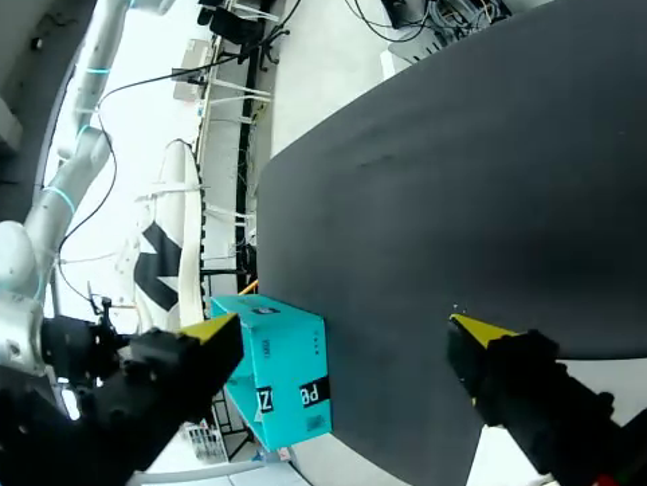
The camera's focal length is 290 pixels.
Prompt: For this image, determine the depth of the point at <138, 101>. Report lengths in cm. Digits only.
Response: 266.8

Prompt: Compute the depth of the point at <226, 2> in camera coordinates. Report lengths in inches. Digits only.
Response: 102.4

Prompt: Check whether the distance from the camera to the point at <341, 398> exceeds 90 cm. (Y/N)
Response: N.

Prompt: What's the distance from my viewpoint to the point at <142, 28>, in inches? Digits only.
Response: 99.9

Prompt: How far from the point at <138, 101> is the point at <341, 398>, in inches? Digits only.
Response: 149.9

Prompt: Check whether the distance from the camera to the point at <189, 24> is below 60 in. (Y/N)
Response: N.

